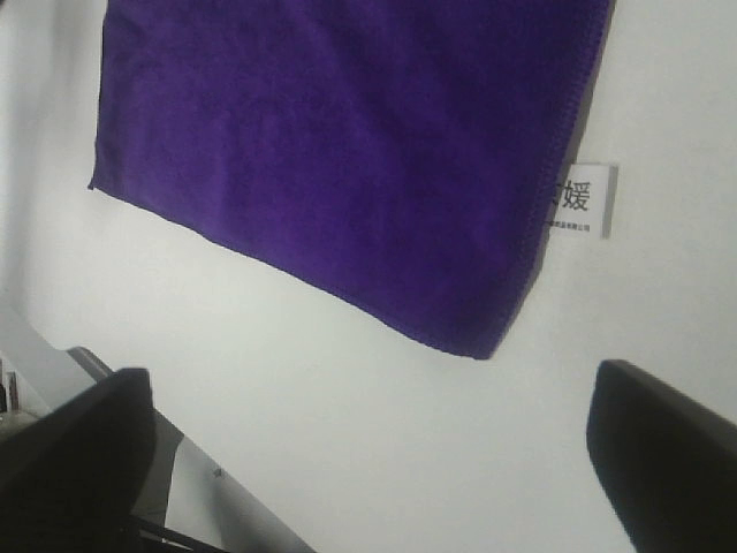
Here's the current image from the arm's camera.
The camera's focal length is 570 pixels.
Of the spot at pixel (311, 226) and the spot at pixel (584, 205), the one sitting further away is the spot at pixel (311, 226).
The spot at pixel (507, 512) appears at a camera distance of 0.220 m.
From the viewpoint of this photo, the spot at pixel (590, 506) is 0.199 m away.
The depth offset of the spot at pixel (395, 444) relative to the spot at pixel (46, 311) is -0.244 m.
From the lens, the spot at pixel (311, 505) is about 0.291 m away.
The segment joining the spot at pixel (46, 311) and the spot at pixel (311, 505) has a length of 0.330 m.
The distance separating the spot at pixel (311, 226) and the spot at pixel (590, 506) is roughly 0.161 m.
